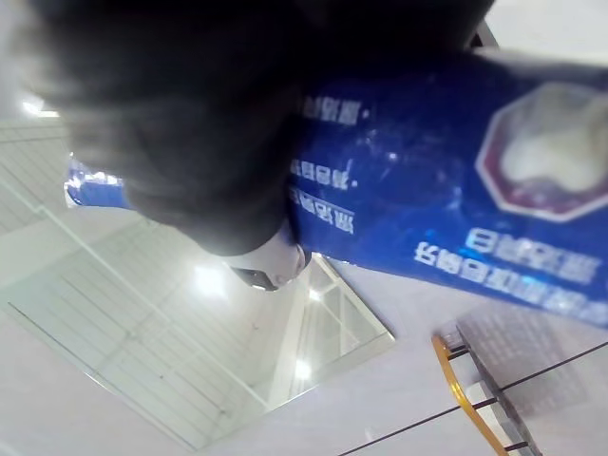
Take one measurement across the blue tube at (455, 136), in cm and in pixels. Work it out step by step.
Real size ≈ 5.3 cm
Edge pixels: (445, 285), (461, 55)
Size in pixels = √((461 − 445)² + (285 − 55)²) = 231 px
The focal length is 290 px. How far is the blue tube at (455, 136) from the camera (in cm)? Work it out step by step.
Distance = focal length × real size ÷ size in pixels = 290 × 5.3 ÷ 231 = 6.7 cm
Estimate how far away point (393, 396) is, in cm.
59.2
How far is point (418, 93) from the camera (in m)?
0.07
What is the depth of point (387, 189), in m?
0.07
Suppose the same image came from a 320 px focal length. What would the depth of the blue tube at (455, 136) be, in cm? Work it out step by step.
Distance = focal length × real size ÷ size in pixels = 320 × 5.3 ÷ 231 = 7.3 cm
